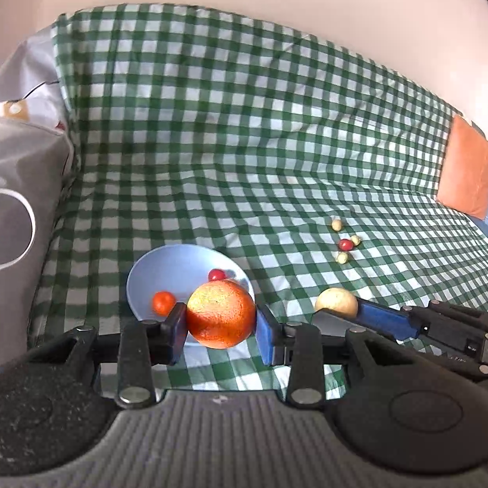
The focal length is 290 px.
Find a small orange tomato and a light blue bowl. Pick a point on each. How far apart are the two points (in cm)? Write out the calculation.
Small orange tomato: pixel (163, 302), depth ≈ 39.0 cm
Light blue bowl: pixel (167, 268), depth ≈ 46.5 cm
Gap in the image plane ≈ 4.1 cm
Depth gap = 46.5 − 39.0 = 7.5 cm
Straight-line distance = √(gap in the image plane² + depth gap²) = √(4.1² + 7.5²) = 8.5 cm
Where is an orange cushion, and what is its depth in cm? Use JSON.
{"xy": [468, 170], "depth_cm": 91.0}
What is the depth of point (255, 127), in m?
0.73
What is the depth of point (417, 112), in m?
0.82
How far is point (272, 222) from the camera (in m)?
0.63
